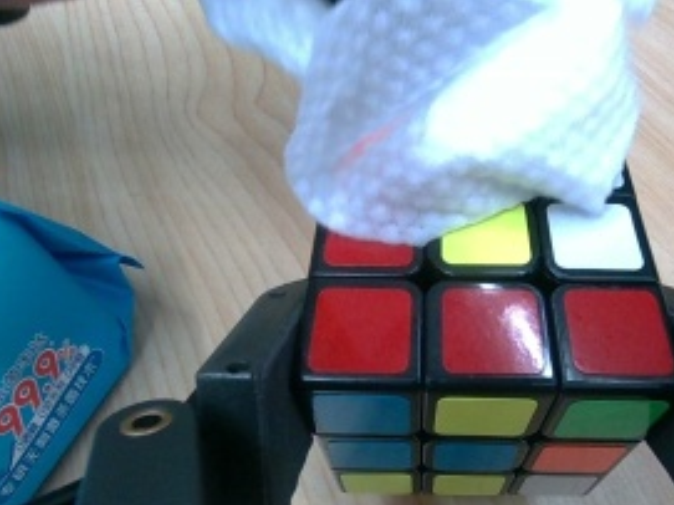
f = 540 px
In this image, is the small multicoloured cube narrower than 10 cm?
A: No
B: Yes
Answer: B
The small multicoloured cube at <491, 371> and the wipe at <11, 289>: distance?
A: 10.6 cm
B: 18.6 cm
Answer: A
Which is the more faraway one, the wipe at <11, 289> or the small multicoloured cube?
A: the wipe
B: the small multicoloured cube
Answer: A
